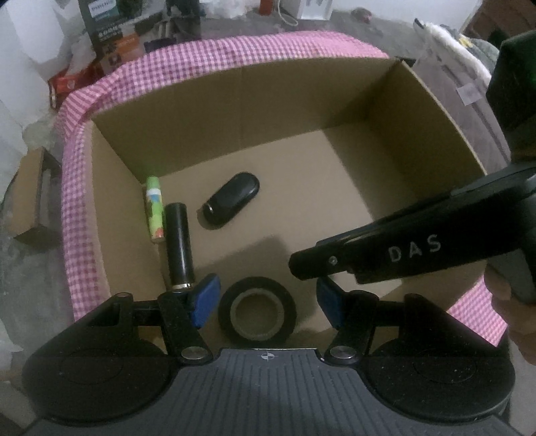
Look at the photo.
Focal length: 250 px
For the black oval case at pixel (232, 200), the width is 28 mm.
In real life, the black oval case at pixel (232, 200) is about 63 mm long.
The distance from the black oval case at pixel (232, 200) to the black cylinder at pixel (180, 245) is 62 mm.
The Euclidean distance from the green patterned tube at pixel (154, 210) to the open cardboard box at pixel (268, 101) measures 145 mm.
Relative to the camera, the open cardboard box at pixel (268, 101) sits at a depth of 211 mm.
